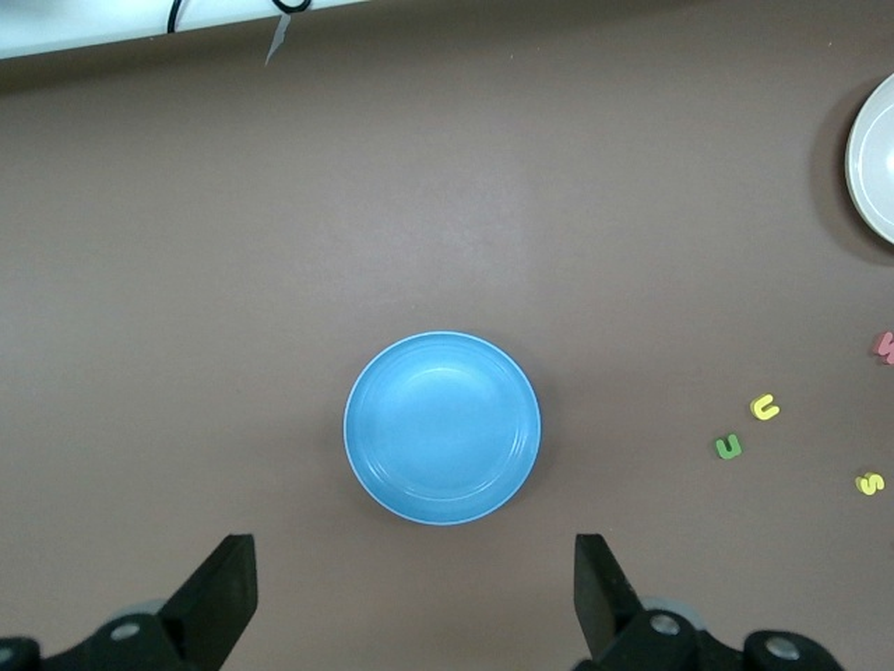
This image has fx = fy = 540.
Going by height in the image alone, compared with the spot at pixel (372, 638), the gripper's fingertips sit higher.
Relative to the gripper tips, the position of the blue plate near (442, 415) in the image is higher.
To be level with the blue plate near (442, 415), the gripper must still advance 396 millimetres.
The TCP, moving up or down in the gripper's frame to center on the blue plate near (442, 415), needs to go 50 millimetres down.
